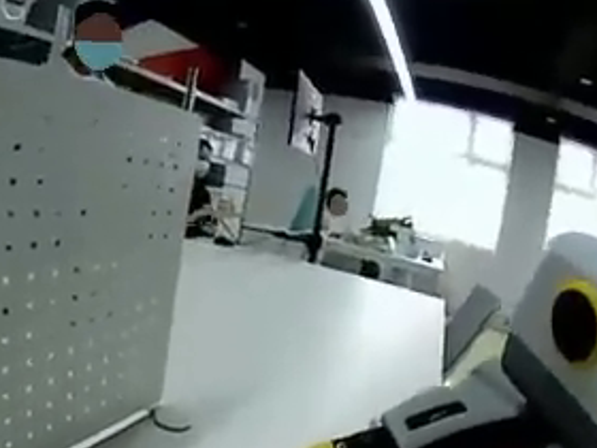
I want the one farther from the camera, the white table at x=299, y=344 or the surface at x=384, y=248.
the surface at x=384, y=248
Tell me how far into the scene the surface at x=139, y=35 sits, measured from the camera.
about 380 cm
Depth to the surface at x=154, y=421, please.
about 49 cm
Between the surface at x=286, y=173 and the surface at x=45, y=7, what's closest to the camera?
the surface at x=45, y=7
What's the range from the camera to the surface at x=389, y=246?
about 369 cm
